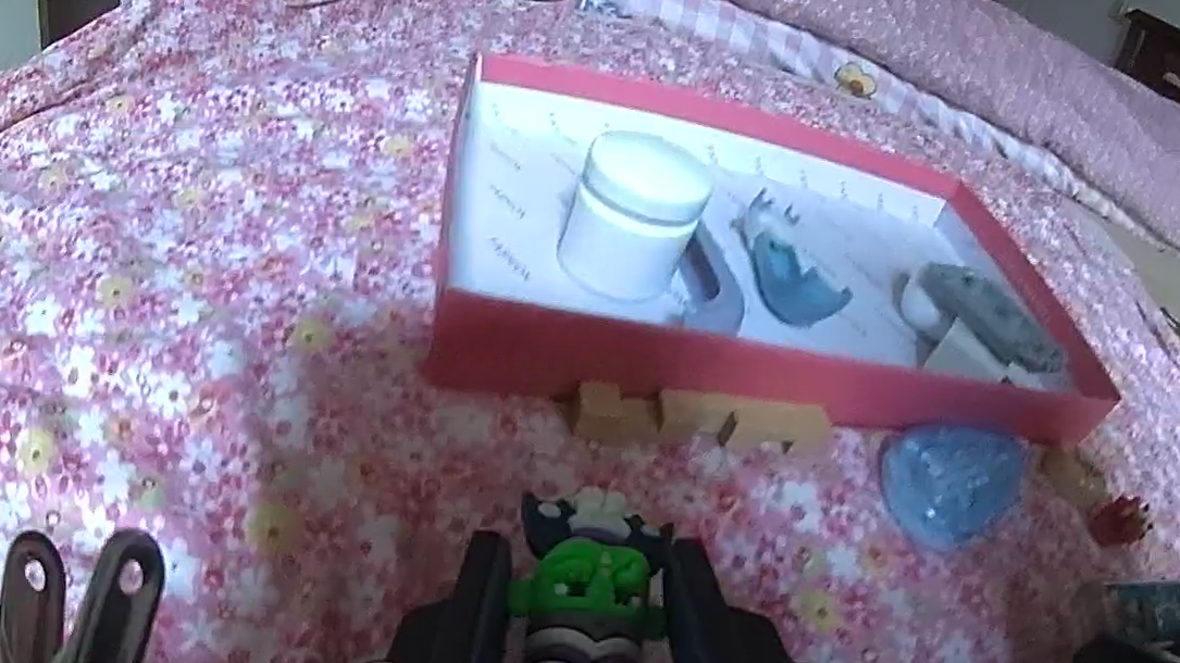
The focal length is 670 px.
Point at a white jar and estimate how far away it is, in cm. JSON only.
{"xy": [641, 197], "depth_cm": 18.8}
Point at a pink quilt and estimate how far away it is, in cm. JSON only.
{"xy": [170, 236], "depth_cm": 18.9}
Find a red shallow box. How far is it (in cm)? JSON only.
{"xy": [489, 343], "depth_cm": 16.4}
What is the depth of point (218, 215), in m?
0.20
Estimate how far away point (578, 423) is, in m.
0.17
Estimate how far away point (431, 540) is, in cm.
14.3
